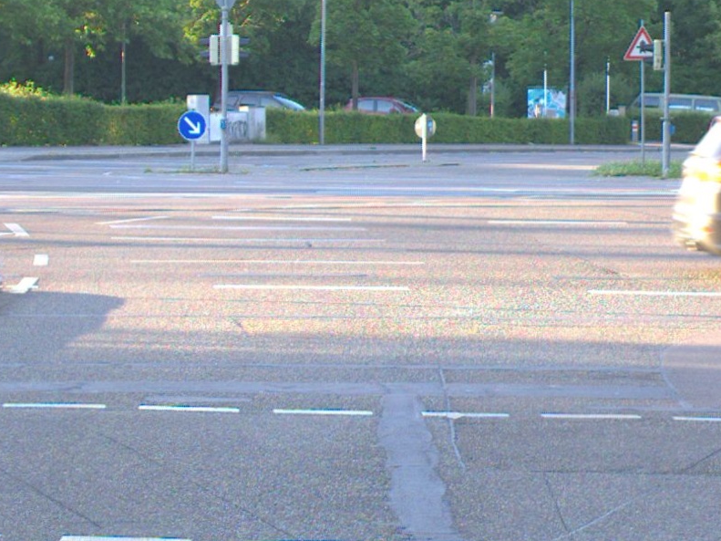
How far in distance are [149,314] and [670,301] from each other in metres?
4.57

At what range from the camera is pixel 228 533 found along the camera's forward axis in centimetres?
1183

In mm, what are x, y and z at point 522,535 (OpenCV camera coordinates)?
(622, 1008, 11970)

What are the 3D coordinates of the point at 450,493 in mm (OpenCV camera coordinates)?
(378, 923, 13075)

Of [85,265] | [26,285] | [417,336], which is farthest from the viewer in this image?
[85,265]

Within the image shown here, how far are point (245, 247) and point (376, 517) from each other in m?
17.6

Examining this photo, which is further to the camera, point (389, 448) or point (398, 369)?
point (398, 369)

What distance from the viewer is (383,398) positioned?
16657 millimetres

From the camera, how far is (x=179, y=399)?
648 inches

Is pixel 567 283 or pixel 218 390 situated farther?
pixel 567 283

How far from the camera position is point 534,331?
2153 cm

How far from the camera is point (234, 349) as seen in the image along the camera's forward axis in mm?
19435

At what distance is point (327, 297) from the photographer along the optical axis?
24246 millimetres

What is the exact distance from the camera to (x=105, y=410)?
1597cm

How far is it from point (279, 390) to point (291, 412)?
78 centimetres

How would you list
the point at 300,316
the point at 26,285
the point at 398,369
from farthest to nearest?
the point at 26,285
the point at 300,316
the point at 398,369

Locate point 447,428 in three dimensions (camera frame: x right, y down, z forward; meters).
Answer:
(0.43, 0.77, 15.49)

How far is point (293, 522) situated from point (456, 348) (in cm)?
791

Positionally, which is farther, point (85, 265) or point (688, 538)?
point (85, 265)

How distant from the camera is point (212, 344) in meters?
20.0

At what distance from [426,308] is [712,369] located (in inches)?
184

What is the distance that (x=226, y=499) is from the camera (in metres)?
12.8

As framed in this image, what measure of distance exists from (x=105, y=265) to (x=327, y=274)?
2.04m
